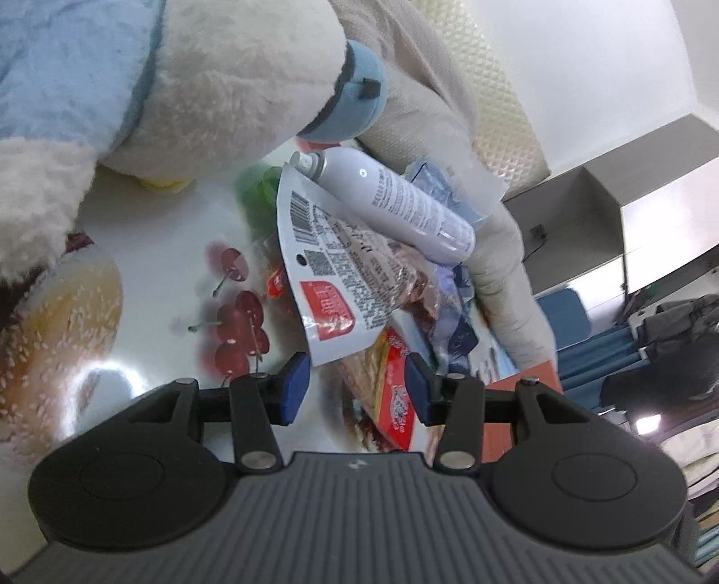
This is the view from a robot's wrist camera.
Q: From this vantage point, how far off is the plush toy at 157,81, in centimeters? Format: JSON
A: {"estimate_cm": 6.1}
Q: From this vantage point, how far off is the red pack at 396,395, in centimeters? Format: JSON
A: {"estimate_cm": 24.0}
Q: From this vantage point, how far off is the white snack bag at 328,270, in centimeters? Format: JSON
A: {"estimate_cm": 19.7}
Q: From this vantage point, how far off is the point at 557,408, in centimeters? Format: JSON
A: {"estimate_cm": 7.8}
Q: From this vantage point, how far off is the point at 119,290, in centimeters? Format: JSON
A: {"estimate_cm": 10.4}
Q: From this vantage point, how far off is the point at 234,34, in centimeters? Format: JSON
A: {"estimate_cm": 6.6}
